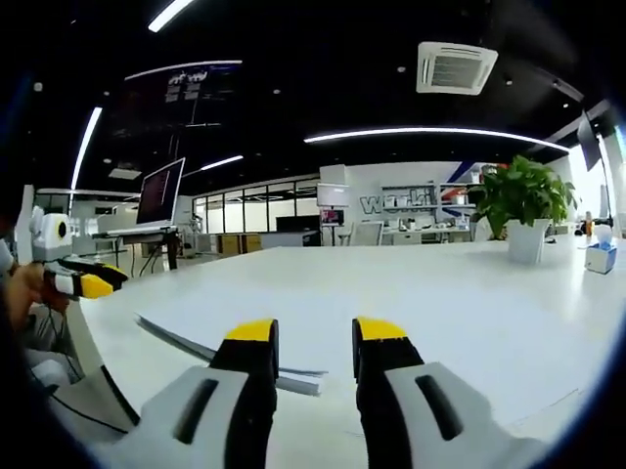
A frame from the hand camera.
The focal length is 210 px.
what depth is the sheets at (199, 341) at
16.9 centimeters
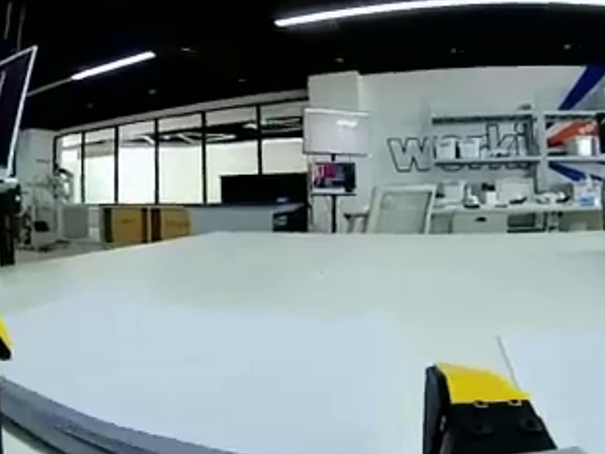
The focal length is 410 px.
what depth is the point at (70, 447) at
14.1 centimeters
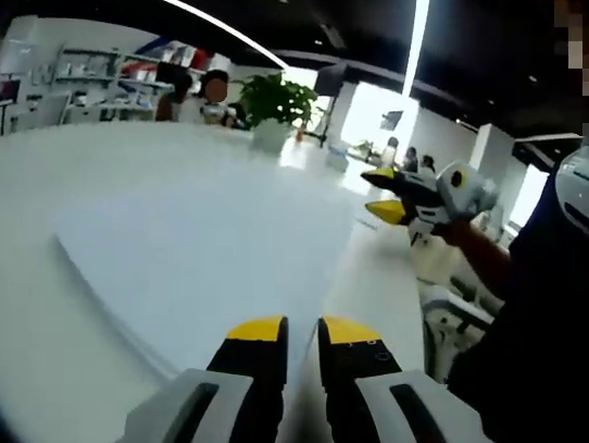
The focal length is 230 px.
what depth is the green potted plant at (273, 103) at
77.4 centimeters
